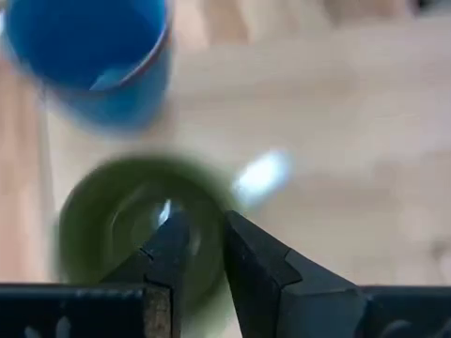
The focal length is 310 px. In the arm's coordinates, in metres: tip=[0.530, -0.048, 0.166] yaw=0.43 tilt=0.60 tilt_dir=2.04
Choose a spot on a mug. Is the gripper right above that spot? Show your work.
Mug: at (88, 45)
Where the gripper would land: (200, 237)
Offset right in the picture ≈ -0.063 m
Offset up in the picture ≈ 0.104 m
Picture right, in the arm's axes = (cos(yaw), sin(yaw)) = (cos(0.43), sin(0.43)) = (0.909, 0.417)
Picture up, in the arm's axes = (-sin(yaw), cos(yaw)) = (-0.417, 0.909)
Move = offset right × picture right + offset up × picture up = -0.063 × (0.909, 0.417) + 0.104 × (-0.417, 0.909) = (-0.101, 0.068) m
Goal = tip + move = (0.530, -0.048) + (-0.101, 0.068) = (0.429, 0.020) m
Length of the move = √((-0.101)² + 0.068²) = 0.122 m
Lined up (within 0.02 m)? 0.122 ≥ 0.02, so no
